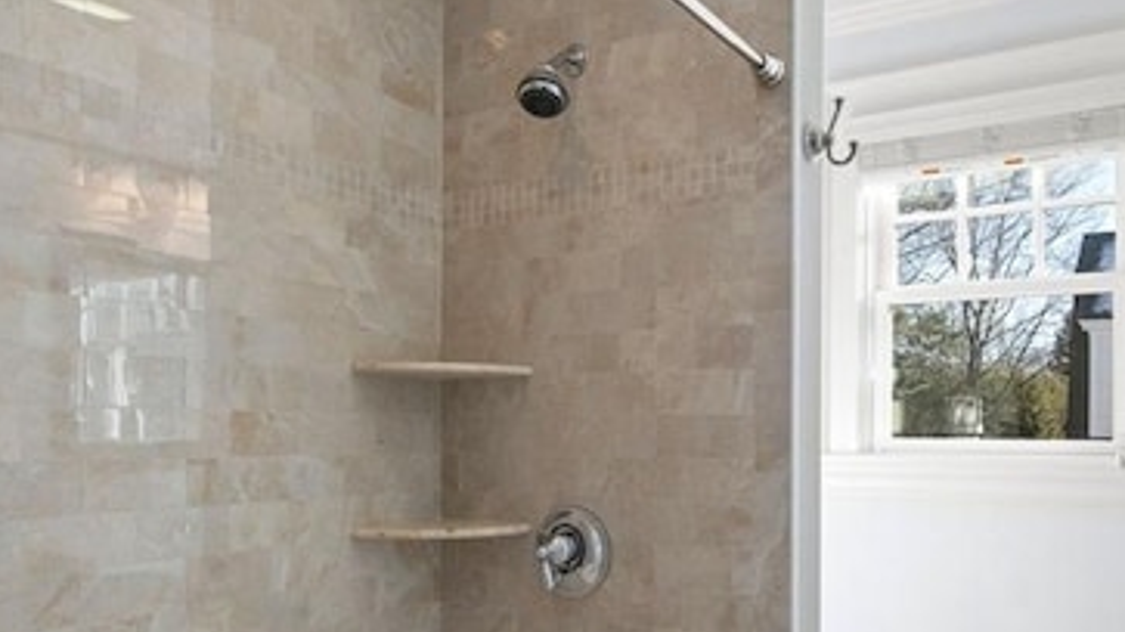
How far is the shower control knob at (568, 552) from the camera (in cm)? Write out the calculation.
Endpoints: (575, 507), (574, 597)
Physical size: about 17.3 cm
Size in pixels = sqrt((575 - 574)^2 + (597 - 507)^2) = 90 px
Focal length: about 960 px
Distance from the camera = focal length * physical size / size in pixels = 960 * 17.3 / 90 = 184.5 cm
